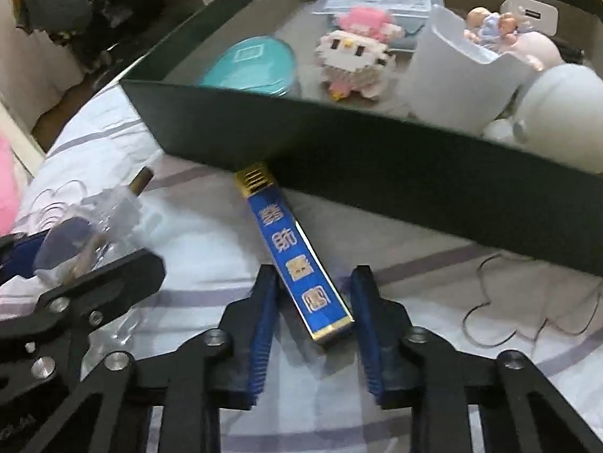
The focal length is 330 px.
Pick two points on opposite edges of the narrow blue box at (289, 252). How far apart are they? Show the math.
Actual size ≈ 1.4 cm
Opposite edges: (273, 261), (309, 243)
Apparent size = √((309 − 273)² + (261 − 243)²) = 40 px
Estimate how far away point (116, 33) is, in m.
1.382
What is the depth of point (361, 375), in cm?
10.1
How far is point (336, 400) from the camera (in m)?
0.097
